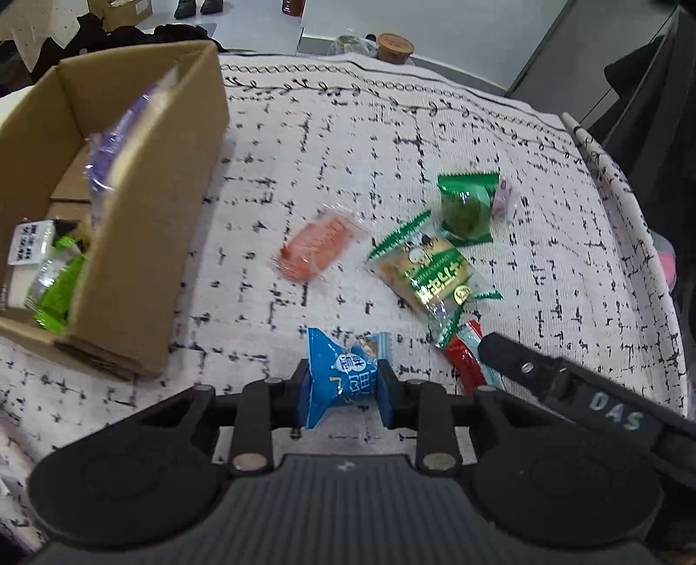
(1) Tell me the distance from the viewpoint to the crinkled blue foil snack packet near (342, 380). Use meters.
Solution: Its depth is about 0.132 m.
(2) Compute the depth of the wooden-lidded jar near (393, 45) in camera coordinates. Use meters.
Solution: It's 0.890 m away.
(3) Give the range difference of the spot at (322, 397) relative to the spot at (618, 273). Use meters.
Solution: Looks like -0.117 m.
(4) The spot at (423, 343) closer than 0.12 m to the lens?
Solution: no
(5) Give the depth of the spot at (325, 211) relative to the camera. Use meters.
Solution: It's about 0.205 m away.
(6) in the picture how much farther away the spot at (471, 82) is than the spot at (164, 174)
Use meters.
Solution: by 0.972 m
